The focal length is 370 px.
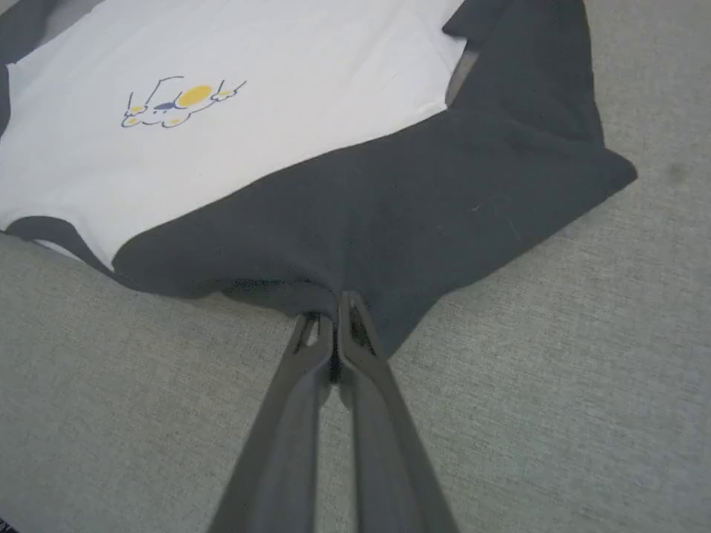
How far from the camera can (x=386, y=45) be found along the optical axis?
0.219 metres

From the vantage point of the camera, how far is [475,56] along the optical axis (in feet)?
0.699

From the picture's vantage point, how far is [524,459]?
145 mm

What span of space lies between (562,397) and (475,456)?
0.139ft

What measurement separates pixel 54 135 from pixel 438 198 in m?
0.278

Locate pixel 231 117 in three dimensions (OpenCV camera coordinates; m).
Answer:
(-0.078, -0.095, 0.225)

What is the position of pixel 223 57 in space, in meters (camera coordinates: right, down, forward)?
(-0.090, -0.144, 0.241)

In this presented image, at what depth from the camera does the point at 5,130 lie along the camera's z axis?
262mm

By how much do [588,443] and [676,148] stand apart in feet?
0.528

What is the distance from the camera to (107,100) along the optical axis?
24.9 centimetres

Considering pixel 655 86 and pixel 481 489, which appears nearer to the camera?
pixel 481 489

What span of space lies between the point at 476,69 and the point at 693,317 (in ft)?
0.503

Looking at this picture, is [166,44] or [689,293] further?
[166,44]

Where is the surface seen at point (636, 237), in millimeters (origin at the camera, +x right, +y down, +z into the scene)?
(130, -13, 179)

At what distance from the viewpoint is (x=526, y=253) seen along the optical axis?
17.6 cm

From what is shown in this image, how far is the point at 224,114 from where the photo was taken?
0.743 ft

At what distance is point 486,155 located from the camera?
18.3cm

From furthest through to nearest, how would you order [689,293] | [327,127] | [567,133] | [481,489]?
[327,127]
[567,133]
[689,293]
[481,489]

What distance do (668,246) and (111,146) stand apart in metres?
0.321

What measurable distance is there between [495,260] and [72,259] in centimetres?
23.9

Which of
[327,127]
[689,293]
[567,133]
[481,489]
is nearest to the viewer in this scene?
[481,489]

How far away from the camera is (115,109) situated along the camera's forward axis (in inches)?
9.60

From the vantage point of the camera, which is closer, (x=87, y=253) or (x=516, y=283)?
(x=516, y=283)
